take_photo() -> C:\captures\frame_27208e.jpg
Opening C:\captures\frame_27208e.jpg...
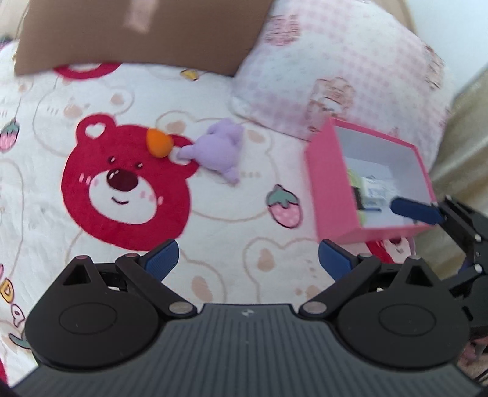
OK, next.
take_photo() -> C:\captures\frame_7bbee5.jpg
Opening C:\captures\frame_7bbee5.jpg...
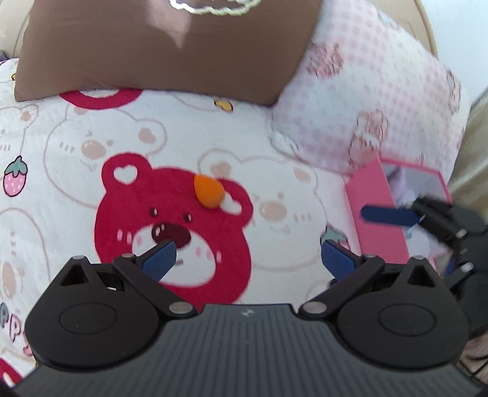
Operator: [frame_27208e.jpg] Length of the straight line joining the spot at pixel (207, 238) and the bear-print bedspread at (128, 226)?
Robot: 115 mm
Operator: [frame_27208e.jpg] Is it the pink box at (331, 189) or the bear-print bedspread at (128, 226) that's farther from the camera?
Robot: The pink box
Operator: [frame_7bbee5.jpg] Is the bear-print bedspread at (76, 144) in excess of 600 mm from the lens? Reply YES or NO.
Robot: NO
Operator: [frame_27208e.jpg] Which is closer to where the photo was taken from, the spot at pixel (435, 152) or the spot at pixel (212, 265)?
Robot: The spot at pixel (212, 265)
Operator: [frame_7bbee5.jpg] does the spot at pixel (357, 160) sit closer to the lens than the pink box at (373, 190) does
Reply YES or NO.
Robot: NO
